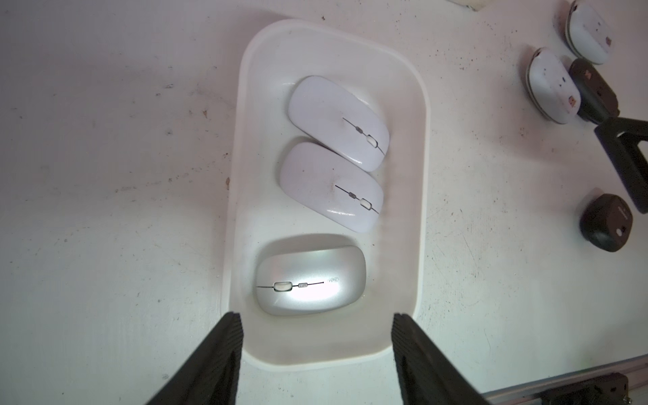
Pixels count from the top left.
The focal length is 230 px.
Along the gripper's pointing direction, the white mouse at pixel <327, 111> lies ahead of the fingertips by 167mm.
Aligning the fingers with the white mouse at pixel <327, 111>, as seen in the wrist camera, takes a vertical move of 60mm up.
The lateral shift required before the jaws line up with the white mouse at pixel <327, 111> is 2mm to the right.
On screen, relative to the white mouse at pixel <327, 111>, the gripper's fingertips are lower.
